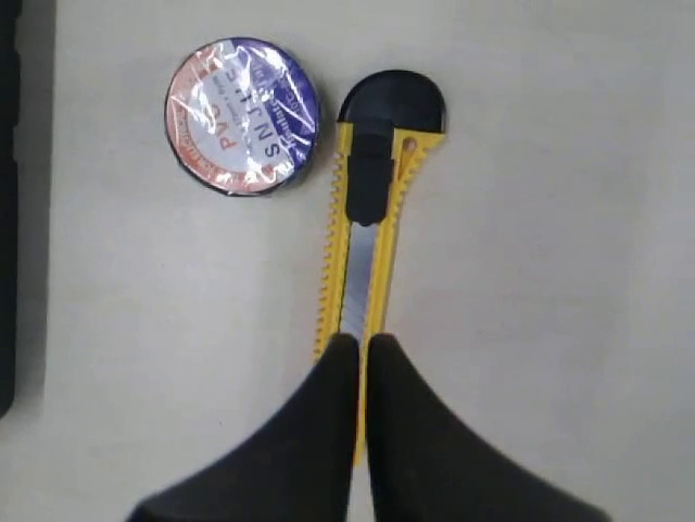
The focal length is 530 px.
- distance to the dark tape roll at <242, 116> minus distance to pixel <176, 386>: -2.8 centimetres
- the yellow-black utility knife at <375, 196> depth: 19.0 centimetres
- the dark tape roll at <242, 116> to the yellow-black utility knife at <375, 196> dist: 5.3 centimetres
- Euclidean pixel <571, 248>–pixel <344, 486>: 16.5 centimetres
